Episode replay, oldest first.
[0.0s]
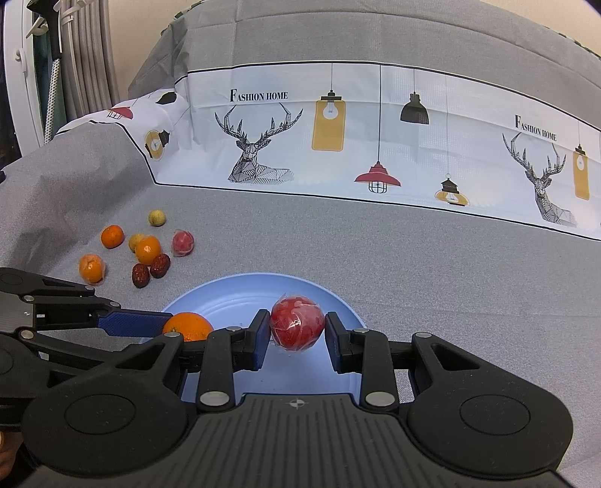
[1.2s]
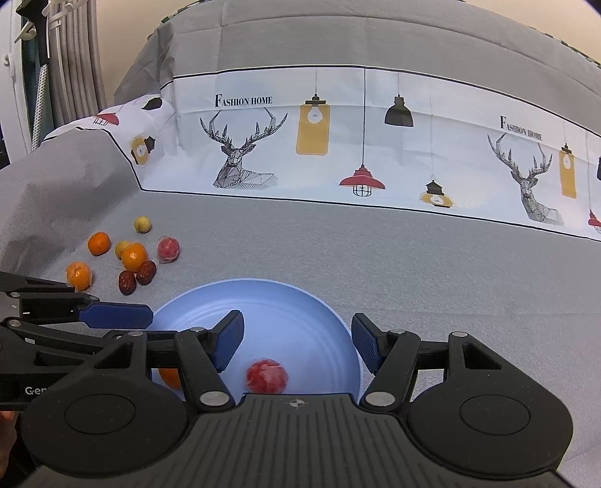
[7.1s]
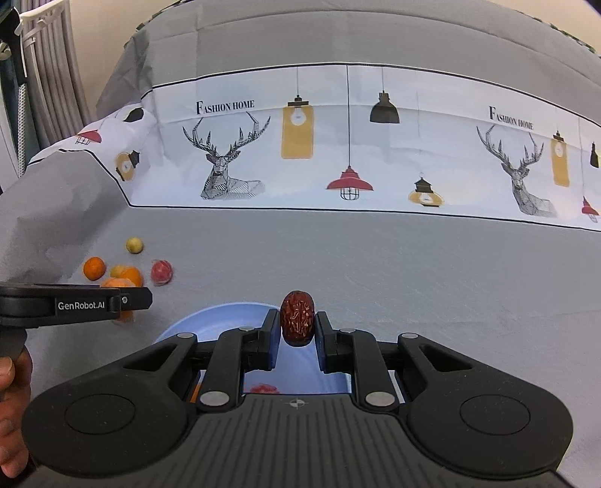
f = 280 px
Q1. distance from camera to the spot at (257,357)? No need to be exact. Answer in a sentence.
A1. Along the camera's viewing axis, the spot at (257,357) is 93 millimetres out.

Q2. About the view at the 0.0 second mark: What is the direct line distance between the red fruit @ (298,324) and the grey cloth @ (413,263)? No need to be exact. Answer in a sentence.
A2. The Euclidean distance from the red fruit @ (298,324) to the grey cloth @ (413,263) measures 234 millimetres.

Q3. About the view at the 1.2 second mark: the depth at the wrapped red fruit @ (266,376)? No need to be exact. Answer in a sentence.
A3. Looking through the camera, the wrapped red fruit @ (266,376) is about 191 millimetres away.

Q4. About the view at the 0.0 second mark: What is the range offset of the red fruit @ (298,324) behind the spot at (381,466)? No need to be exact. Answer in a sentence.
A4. With the spot at (381,466) set to zero depth, the red fruit @ (298,324) sits at 97 millimetres.

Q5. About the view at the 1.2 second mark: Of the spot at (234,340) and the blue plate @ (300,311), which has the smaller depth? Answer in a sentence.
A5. In the comparison between the spot at (234,340) and the blue plate @ (300,311), the closer to the camera is the spot at (234,340).

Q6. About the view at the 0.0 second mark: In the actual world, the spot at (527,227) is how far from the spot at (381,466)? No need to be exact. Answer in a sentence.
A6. The spot at (527,227) and the spot at (381,466) sit about 516 millimetres from each other.

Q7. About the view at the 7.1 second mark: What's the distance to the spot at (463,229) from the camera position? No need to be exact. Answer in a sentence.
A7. From where the picture was taken, the spot at (463,229) is about 388 millimetres away.

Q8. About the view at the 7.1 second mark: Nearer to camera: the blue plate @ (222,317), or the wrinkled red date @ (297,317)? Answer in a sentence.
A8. Weighing the blue plate @ (222,317) against the wrinkled red date @ (297,317) for camera distance, the nearer is the wrinkled red date.

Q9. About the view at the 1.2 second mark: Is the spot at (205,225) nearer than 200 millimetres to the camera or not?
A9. No

